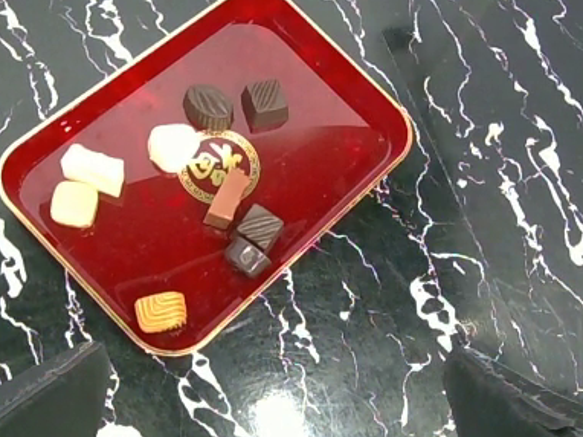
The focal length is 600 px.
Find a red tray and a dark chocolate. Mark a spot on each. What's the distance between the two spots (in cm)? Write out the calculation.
Red tray: at (148, 245), depth ≈ 37.2 cm
Dark chocolate: at (243, 255), depth ≈ 35.8 cm
Difference in the image plane ≈ 6.1 cm
Depth difference = 37.2 - 35.8 = 1.4 cm
Total distance = sqrt(difference in the image plane^2 + depth difference^2) = sqrt(6.1^2 + 1.4^2) = 6.3 cm
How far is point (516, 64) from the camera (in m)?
0.47
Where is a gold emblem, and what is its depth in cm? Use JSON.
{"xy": [226, 150], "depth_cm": 39.8}
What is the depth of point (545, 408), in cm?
10.2
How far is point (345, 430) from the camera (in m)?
0.37
